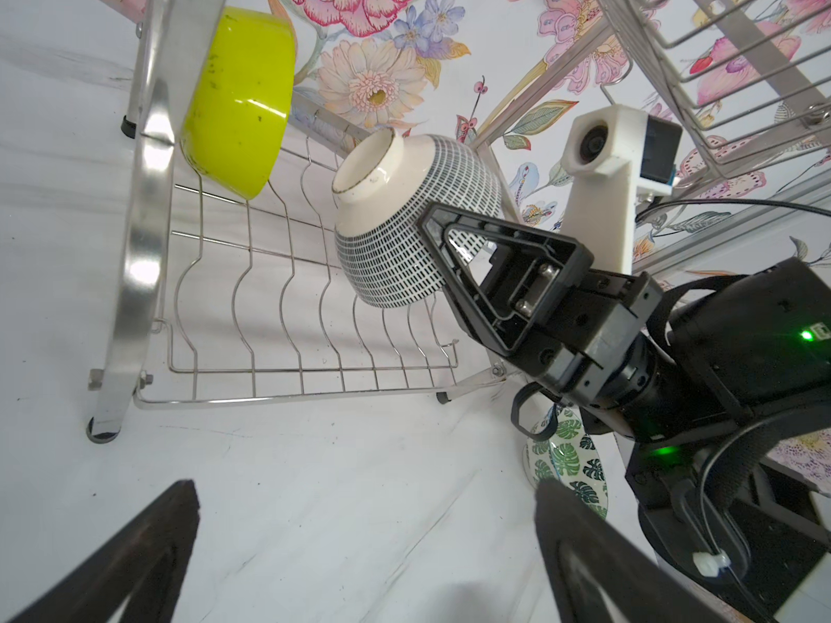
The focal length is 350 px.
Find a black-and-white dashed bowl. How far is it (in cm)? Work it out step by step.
Position in the image: (392, 215)
Endpoints: (346, 275), (464, 144)
Size in the image = sqrt((464 - 346)^2 + (275 - 144)^2) = 176 px
True size ≈ 9.9 cm
Distance = focal length * true size / size in the image = 350 * 9.9 / 176 = 19.7 cm
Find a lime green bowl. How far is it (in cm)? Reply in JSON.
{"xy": [235, 100], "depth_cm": 19.9}
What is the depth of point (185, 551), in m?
0.089
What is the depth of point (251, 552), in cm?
22.5
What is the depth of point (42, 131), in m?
0.253
